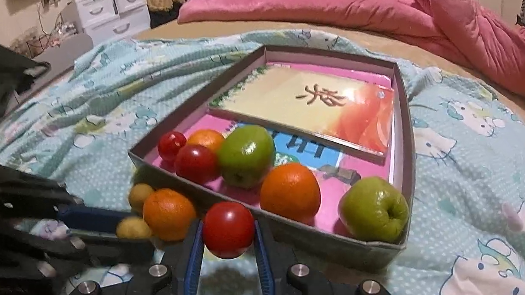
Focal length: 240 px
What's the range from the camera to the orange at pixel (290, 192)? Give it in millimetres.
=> 135 mm, roughly.
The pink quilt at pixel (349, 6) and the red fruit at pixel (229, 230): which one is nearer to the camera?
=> It looks like the red fruit is nearer.
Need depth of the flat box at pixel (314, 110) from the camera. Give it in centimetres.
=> 23.3 cm from the camera.
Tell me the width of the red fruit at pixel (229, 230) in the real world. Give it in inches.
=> I'd estimate 1.0 in.
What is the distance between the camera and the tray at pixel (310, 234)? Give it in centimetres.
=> About 12.1 cm from the camera.
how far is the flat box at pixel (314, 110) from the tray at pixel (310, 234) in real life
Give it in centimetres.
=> Around 15.3 cm, point to point.
